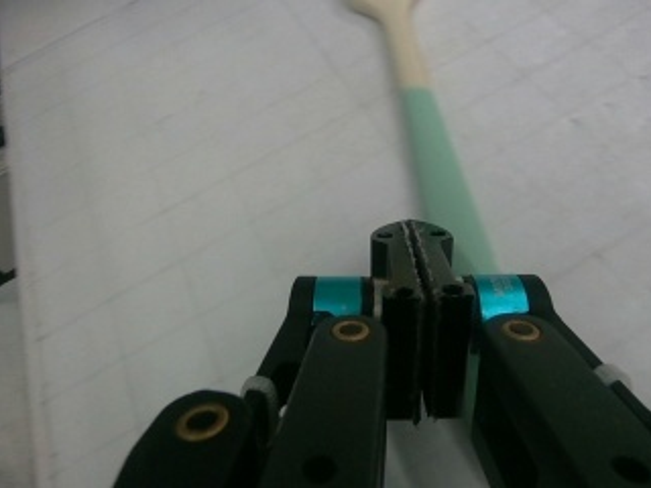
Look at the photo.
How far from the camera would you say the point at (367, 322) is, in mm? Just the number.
69
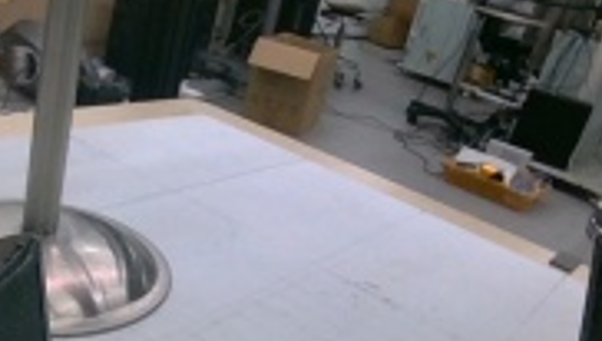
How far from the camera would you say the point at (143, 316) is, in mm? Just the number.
355
